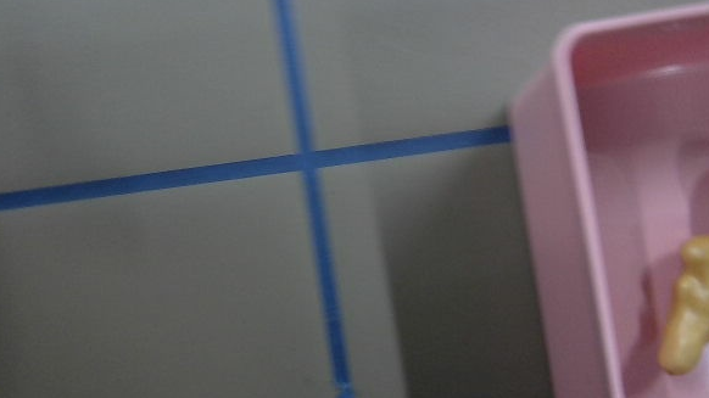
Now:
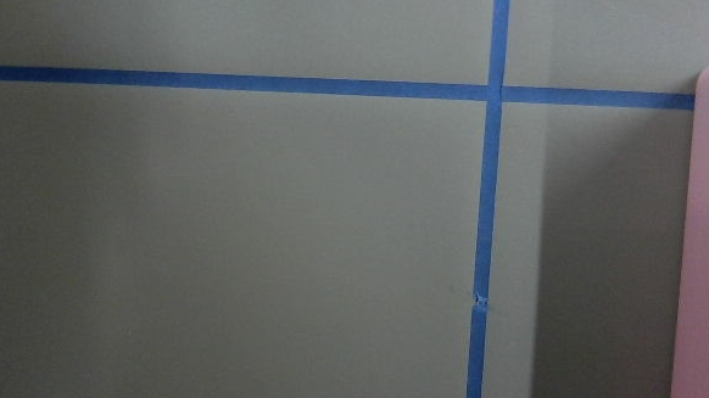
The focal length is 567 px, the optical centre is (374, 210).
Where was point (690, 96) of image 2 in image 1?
[505, 128]
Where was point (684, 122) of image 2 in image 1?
[506, 156]
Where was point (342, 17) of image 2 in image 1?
[120, 109]
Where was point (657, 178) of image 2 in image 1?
[493, 216]
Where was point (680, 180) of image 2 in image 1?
[517, 214]
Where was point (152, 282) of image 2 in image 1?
out of view
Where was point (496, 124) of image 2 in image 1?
[316, 194]
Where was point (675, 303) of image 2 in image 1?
[542, 341]
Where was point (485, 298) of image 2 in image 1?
[348, 384]
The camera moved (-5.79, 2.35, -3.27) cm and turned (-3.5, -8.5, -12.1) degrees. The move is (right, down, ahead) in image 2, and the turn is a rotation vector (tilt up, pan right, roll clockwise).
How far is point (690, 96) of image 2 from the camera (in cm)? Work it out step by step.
Same point in image 1: (505, 128)
Lens distortion: small
Corrected for the turn = (505, 128) rotated by (3.5, 8.5, 12.1) degrees = (618, 128)
Disparity in x = 618 − 690 = -72 px
Pixels from centre = 618 − 374 = 244 px
Depth = (focal length × move right − pixels from centre × move ahead) ÷ disparity = (567 × (-5.79) − 244 × (-3.27)) ÷ (-72) = (-3282.93 − (-797.88)) ÷ (-72) = -2485.05 ÷ (-72) = 34.5 cm
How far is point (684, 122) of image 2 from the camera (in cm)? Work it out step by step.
Same point in image 1: (506, 156)
Lens distortion: small
Corrected for the turn = (506, 156) rotated by (3.5, 8.5, 12.1) degrees = (612, 157)
Disparity in x = 612 − 684 = -72 px
Pixels from centre = 612 − 374 = 238 px
Depth = (focal length × move right − pixels from centre × move ahead) ÷ disparity = (567 × (-5.79) − 238 × (-3.27)) ÷ (-72) = (-3282.93 − (-778.26)) ÷ (-72) = -2504.67 ÷ (-72) = 34.8 cm
